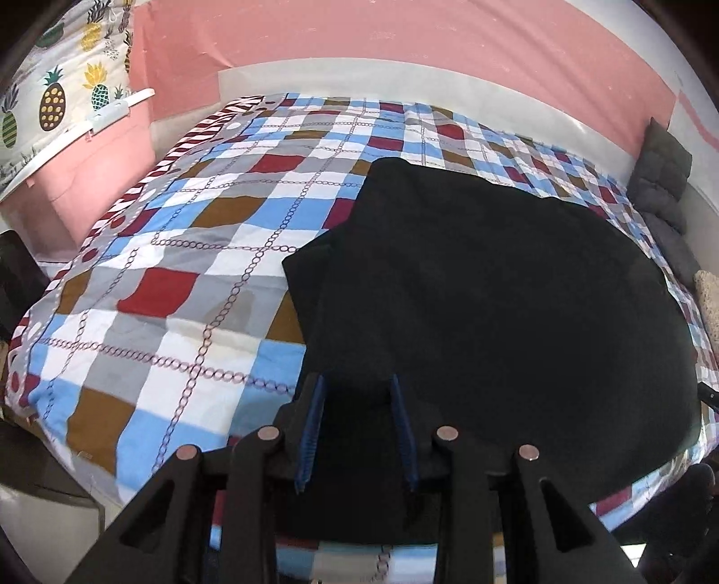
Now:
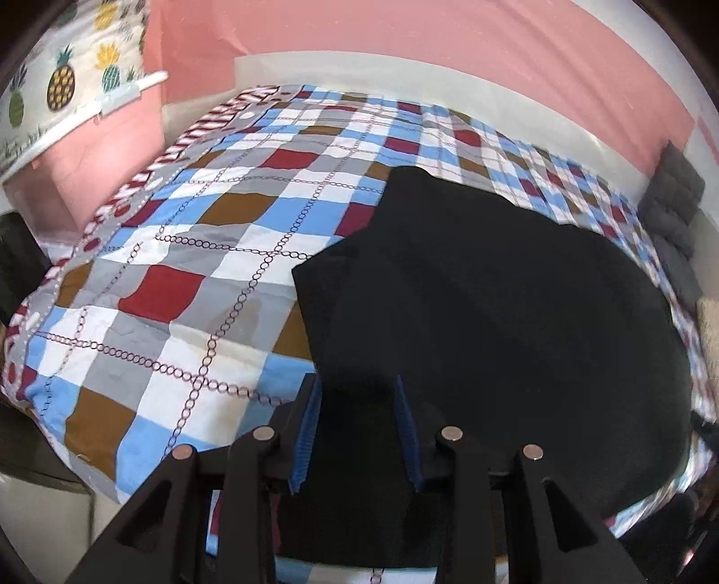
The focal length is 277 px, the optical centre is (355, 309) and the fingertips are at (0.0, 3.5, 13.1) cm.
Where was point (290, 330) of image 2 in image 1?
[282, 317]
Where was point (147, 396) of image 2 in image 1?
[145, 389]
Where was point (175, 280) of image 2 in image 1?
[170, 279]
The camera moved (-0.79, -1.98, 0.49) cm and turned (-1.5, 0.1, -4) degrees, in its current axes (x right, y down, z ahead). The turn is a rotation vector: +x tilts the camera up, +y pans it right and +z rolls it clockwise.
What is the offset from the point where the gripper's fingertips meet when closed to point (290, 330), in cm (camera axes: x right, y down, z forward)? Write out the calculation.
Same point in image 1: (282, 317)
Lens distortion: small
Without the rotation = (282, 317) rotated by (1.5, -0.1, 4) degrees = (281, 305)
Disparity in y = 305 − 330 = -25 px
Pixels from centre = 305 − 309 = -4 px
Depth = (focal length × move down − pixels from centre × move ahead) / disparity = (277 × (-1.98) − (-4) × 0.49) / (-25) = (-548.46 − (-1.96)) / (-25) = -546.5 / (-25) = 21.9 cm
Right of the camera = (x − centre x) × depth / focal length = (290 − 355) × 21.9 / 277 = -5.1 cm
Down from the camera = (y − centre y) × depth / focal length = (330 − 309) × 21.9 / 277 = 1.7 cm
Offset = (right, down, depth) − fingertips = (-5.1, 1.7, 21.9) − (0.0, 3.5, 13.1) = (-5.1, -1.8, 8.8) cm
Is that point where the fingertips would close? no
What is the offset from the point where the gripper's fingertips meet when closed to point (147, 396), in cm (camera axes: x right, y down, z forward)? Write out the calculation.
Same point in image 1: (145, 389)
Lens distortion: too large to triangulate
Depth by eye ≈ 15.7 cm
Right of the camera ≈ -15.7 cm
Down from the camera ≈ 6.6 cm
Offset = (right, down, depth) − fingertips = (-15.7, 6.6, 15.7) − (0.0, 3.5, 13.1) = (-15.7, 3.1, 2.6) cm
Is that point where the fingertips would close? no
